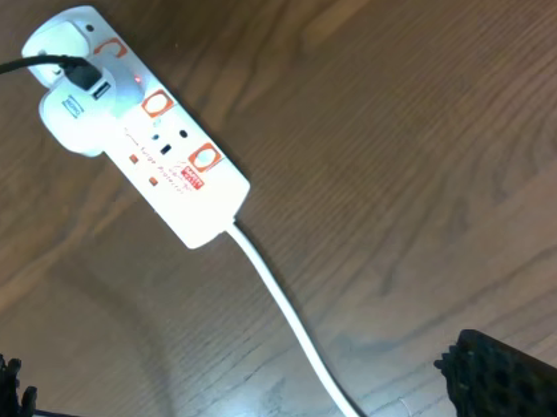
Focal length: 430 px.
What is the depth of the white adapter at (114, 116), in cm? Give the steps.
Physical span ~ 20.5 cm
Edge pixels: (36, 30), (220, 233)
Span in pixels = sqrt((220 - 36)**2 + (233 - 30)**2) = 274 px
Depth = focal length * physical span / span in pixels = 430 * 20.5 / 274 = 32.2 cm
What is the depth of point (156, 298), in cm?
34.1
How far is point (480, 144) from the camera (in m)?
0.321
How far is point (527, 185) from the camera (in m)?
0.318
